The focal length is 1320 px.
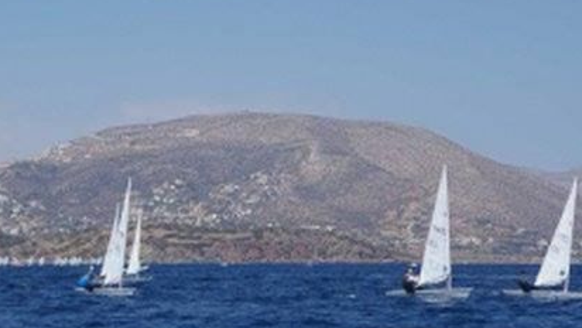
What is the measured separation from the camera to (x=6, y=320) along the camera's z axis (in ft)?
234

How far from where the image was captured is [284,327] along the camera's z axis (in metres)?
64.6

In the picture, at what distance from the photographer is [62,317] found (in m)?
75.3

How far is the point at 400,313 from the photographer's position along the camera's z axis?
260ft

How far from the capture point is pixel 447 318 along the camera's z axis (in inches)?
2873

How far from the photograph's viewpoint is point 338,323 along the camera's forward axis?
225 ft

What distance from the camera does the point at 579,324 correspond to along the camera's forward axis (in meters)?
66.8
